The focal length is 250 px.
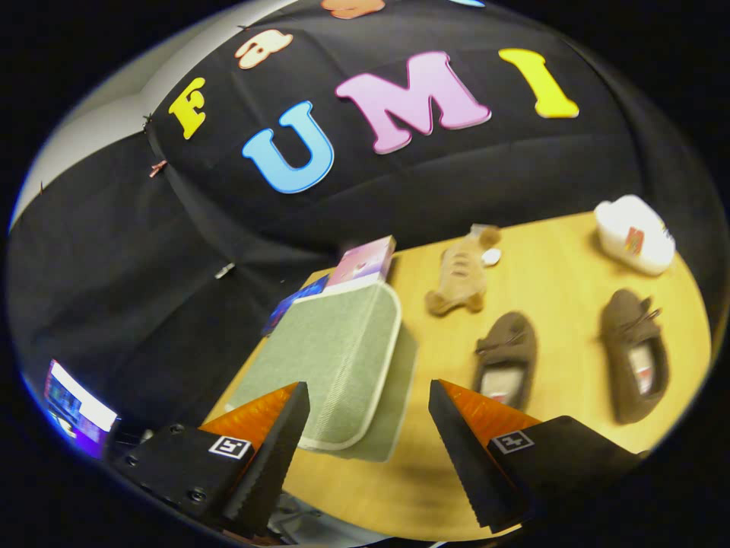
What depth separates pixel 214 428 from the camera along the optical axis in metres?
0.075

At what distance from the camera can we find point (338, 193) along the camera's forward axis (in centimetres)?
78.8

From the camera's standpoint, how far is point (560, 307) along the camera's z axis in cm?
33.4

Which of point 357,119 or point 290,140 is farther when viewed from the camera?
point 290,140

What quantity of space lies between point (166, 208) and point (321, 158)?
851mm

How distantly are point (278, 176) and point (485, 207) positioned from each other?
0.701 m

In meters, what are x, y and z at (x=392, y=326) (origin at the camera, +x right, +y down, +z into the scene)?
(0.036, 0.078, 0.317)

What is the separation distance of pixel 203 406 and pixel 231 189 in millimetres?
1089

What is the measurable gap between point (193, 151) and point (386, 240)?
3.248 feet

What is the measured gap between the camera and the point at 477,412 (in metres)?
0.092

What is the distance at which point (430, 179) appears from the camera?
664mm

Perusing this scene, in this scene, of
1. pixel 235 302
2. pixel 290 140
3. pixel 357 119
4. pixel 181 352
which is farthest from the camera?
pixel 235 302

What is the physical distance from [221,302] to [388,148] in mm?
1031

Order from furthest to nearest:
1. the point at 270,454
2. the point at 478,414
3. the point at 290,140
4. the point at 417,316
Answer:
the point at 290,140, the point at 417,316, the point at 478,414, the point at 270,454

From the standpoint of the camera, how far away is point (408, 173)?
2.210 feet

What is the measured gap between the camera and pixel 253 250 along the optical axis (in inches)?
43.74

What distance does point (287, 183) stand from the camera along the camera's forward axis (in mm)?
804

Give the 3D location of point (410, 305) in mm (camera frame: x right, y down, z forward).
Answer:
(104, 83, 562)

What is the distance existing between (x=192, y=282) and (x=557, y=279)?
1.305 meters

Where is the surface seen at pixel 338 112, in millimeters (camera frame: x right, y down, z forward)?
(-83, -552, 589)

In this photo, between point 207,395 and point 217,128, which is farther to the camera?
point 207,395

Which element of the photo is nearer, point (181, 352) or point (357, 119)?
point (357, 119)

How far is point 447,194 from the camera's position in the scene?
678 millimetres
